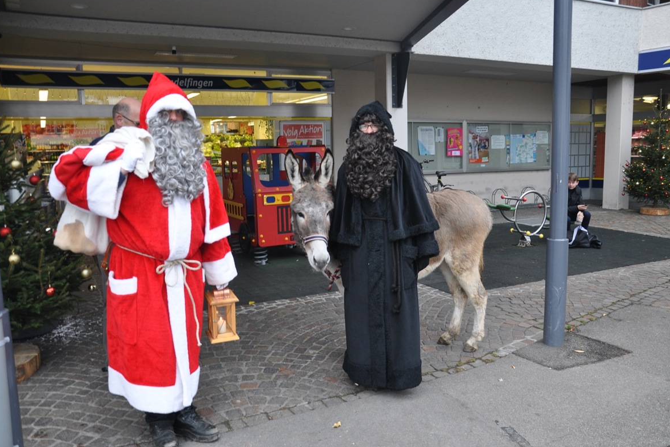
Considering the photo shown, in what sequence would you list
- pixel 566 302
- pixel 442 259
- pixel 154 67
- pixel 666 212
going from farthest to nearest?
pixel 666 212
pixel 154 67
pixel 566 302
pixel 442 259

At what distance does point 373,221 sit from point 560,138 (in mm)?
2190

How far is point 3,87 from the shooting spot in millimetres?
9517

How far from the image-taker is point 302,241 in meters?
3.80

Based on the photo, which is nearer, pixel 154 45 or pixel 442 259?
pixel 442 259

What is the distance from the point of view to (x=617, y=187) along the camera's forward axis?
14.7 m

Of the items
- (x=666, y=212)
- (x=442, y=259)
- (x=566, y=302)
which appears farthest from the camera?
(x=666, y=212)

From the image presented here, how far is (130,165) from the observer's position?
2.84 m

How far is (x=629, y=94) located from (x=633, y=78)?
48 centimetres

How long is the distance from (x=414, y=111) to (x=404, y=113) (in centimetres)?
404

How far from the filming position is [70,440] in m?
3.42

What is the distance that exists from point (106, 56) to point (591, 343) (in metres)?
9.35

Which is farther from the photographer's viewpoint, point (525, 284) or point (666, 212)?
point (666, 212)

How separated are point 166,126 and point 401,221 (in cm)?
171

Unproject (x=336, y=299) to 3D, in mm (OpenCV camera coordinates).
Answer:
(17, 917, 6640)

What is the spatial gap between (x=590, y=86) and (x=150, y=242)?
17.8 meters

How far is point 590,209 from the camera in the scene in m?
15.2

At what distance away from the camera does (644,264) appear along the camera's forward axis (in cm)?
839

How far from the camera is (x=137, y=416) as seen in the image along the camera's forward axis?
373 centimetres

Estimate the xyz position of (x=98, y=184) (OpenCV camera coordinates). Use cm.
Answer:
(-121, -20, 280)

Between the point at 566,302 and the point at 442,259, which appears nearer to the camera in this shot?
the point at 442,259

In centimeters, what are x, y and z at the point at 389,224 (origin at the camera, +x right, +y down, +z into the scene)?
(38, 1, 386)

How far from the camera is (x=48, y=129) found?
10.1 metres
